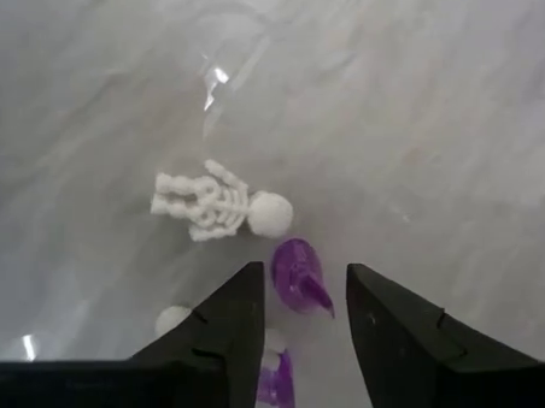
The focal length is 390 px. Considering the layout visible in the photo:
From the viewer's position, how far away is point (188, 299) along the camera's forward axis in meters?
0.108

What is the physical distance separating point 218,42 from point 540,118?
0.373 ft

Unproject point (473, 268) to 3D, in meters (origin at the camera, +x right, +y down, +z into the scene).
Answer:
(0.072, 0.024, 0.140)

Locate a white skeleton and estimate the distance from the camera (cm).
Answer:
[220,207], 9.6 cm

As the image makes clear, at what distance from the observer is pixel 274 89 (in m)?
0.103

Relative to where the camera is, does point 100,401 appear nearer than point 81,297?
Yes

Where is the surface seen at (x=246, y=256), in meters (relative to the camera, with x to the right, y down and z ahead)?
(-0.007, 0.015, 0.111)

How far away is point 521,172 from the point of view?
0.453 feet

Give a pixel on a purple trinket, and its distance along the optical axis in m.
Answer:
(297,275), 0.108 m

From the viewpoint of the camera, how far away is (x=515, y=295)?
15.1cm

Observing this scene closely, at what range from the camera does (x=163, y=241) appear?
10.2 cm

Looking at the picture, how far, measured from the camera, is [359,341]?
3.65 inches

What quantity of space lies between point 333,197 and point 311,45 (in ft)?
0.140

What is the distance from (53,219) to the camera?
0.093 metres

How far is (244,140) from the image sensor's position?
0.104 metres

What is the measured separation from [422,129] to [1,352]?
131 millimetres

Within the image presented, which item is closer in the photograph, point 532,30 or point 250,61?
point 250,61

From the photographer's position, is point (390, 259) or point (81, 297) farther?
point (390, 259)

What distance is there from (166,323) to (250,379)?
0.117ft
